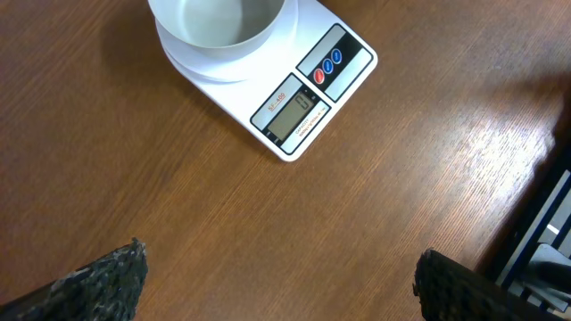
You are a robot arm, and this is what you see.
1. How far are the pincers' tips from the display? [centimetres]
~22.2 cm.
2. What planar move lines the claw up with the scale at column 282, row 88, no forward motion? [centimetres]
Left by 0.4 cm / up by 0.9 cm.
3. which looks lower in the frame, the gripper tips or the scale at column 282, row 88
The gripper tips.
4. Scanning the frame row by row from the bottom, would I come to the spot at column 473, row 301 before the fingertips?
Yes.
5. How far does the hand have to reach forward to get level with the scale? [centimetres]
~22.7 cm.
